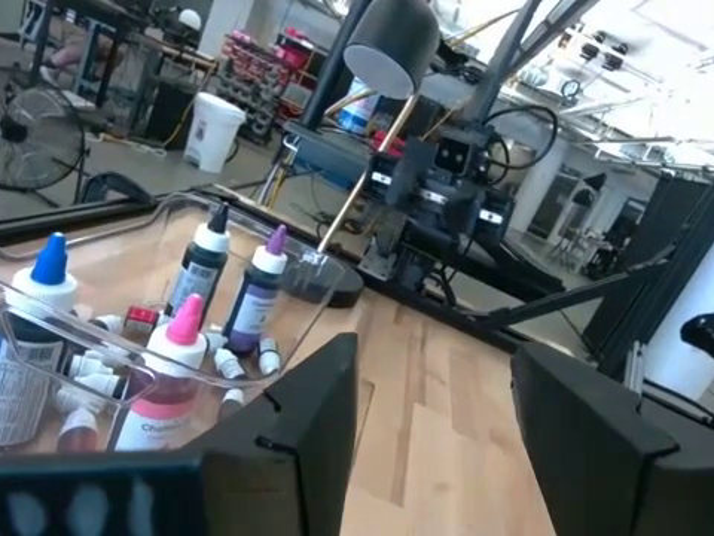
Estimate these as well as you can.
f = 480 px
Hey, which is nearer the camera, the point at [563, 70] or the point at [63, 505]? Reply in plain English.
It's the point at [63, 505].
What's the camera depth reading for the point at [682, 33], in cm? Reply in plain English.
318 cm.
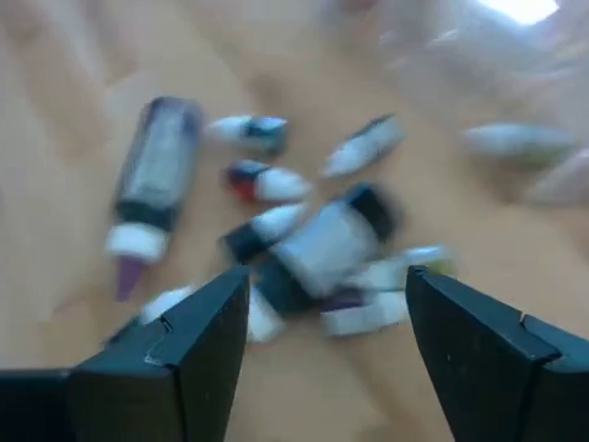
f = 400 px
Hey, which is nearer the camera, the point at [468, 357] or the point at [533, 39]? Reply in plain English.
It's the point at [468, 357].
What's the camera depth reading for the point at [465, 397], in cm? Reply in plain English.
8 cm.
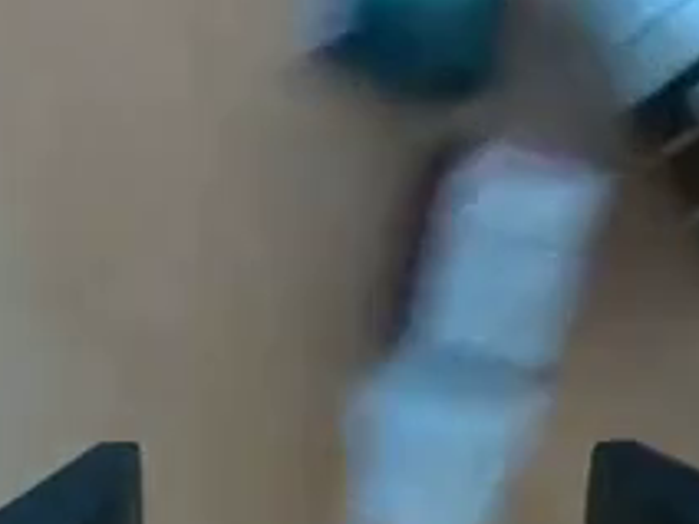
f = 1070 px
Hey, which is nearer the camera, the point at [196, 166] or the point at [126, 489]? Reply in plain English.
It's the point at [126, 489].
What's the camera depth reading for the point at [413, 159], in cm? Reply in plain English.
12 cm.
